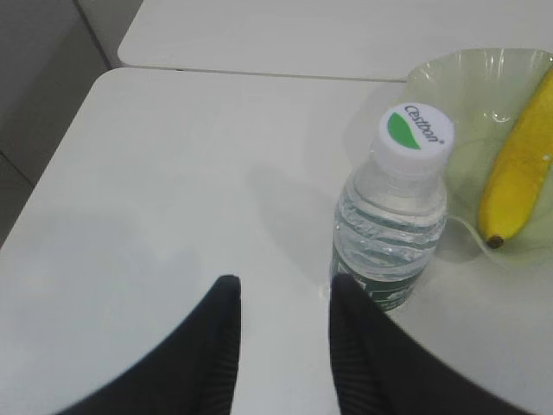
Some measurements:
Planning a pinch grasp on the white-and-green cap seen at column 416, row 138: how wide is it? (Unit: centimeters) Probably around 2.9 cm.
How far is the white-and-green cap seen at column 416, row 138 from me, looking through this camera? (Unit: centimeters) Looks like 17.2 cm.
